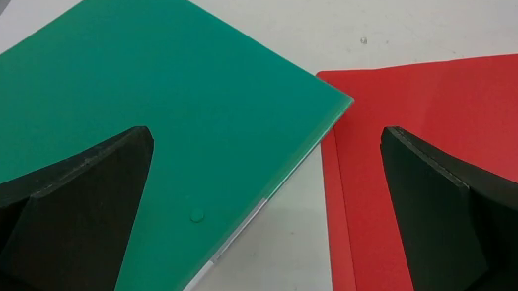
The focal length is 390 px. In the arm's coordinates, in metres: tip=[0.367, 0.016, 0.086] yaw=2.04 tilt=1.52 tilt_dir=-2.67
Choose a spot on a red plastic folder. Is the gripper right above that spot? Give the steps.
Red plastic folder: pixel (512, 114)
Going straight down, the gripper lands at: (273, 216)
Gap right in the image ≈ 0.156 m
Gap up in the image ≈ 0.061 m
Image right, in the arm's axes = (cos(yaw), sin(yaw)) = (cos(2.04), sin(2.04)) = (-0.452, 0.892)
Image up, in the arm's axes = (-sin(yaw), cos(yaw)) = (-0.892, -0.452)
Move = gap right × image right + gap up × image up = 0.156 × (-0.452, 0.892) + 0.061 × (-0.892, -0.452) = (-0.125, 0.112) m
Target = tip + move = (0.367, 0.016) + (-0.125, 0.112) = (0.242, 0.128) m
Length of the move = √((-0.125)² + 0.112²) = 0.168 m
Lined up (within 0.02 m)? 0.168 ≥ 0.02, so no
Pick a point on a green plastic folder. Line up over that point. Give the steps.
Green plastic folder: pixel (135, 57)
Going straight down, the gripper lands at: (273, 216)
Gap right in the image ≈ -0.099 m
Gap up in the image ≈ 0.107 m
Image right, in the arm's axes = (cos(yaw), sin(yaw)) = (cos(2.04), sin(2.04)) = (-0.452, 0.892)
Image up, in the arm's axes = (-sin(yaw), cos(yaw)) = (-0.892, -0.452)
Move = gap right × image right + gap up × image up = -0.099 × (-0.452, 0.892) + 0.107 × (-0.892, -0.452) = (-0.051, -0.137) m
Target = tip + move = (0.367, 0.016) + (-0.051, -0.137) = (0.316, -0.121) m
Length of the move = √((-0.051)² + (-0.137)²) = 0.146 m
Lined up before the move (within 0.02 m)? 0.146 ≥ 0.02, so no
